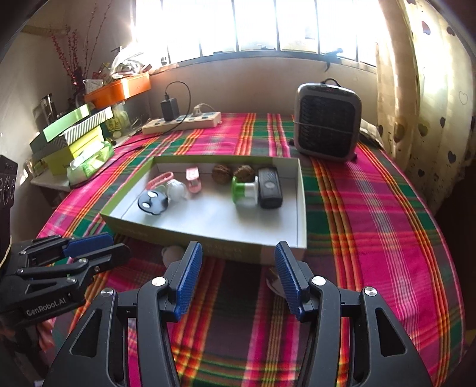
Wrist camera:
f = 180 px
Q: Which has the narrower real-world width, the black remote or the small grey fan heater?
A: black remote
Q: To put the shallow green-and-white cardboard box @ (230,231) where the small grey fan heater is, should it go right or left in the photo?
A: right
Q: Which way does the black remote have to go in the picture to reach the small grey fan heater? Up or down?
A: up
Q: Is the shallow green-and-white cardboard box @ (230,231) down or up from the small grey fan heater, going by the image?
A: down
